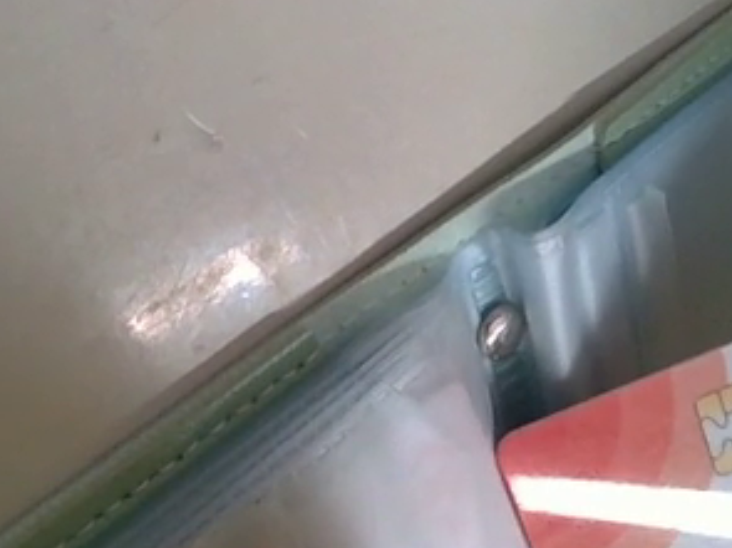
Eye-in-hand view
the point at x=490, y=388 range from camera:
11.4 cm
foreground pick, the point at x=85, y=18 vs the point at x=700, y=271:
the point at x=85, y=18
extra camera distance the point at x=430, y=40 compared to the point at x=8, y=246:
2.4 cm
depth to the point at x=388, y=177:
10.1 cm
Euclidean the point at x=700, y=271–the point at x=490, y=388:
4.1 cm
